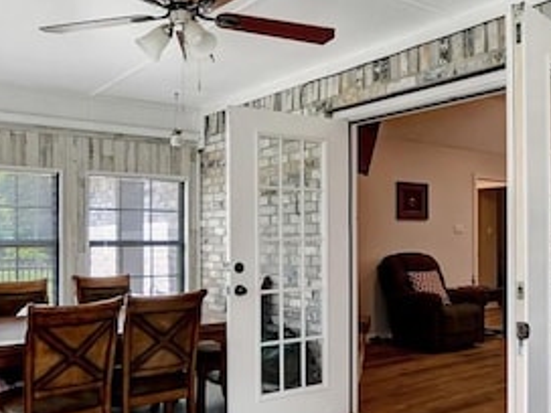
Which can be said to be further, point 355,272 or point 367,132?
point 367,132

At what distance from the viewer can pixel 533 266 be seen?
1961 mm

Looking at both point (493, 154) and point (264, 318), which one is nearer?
point (264, 318)

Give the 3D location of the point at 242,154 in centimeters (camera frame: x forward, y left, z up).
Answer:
(359, 19, 29)

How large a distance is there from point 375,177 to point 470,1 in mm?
4058

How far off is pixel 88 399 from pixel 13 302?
1655mm

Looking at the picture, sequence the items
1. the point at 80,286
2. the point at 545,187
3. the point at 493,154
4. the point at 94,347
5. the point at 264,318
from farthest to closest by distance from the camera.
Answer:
the point at 493,154, the point at 80,286, the point at 264,318, the point at 94,347, the point at 545,187

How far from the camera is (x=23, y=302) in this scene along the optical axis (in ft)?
14.5

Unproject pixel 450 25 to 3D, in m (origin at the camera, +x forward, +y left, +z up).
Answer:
(3.34, -0.97, 0.98)

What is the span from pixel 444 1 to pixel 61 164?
3.31 metres

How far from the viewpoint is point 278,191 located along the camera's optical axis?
3.78 meters

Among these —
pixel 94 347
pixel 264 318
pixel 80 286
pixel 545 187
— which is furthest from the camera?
pixel 80 286

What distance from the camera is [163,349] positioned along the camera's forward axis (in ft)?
10.9

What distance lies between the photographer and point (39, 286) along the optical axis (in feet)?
15.0

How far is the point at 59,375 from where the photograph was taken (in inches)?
115

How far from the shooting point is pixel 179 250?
5655 millimetres

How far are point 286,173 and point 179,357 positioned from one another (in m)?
1.34

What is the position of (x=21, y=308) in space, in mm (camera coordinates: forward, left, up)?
(4375, 1848, -763)

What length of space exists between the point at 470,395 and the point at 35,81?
4152 mm

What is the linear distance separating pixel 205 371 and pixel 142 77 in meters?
2.23

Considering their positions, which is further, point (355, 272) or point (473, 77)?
point (355, 272)

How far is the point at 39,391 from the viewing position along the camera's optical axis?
289cm

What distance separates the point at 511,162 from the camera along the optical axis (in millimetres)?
2001
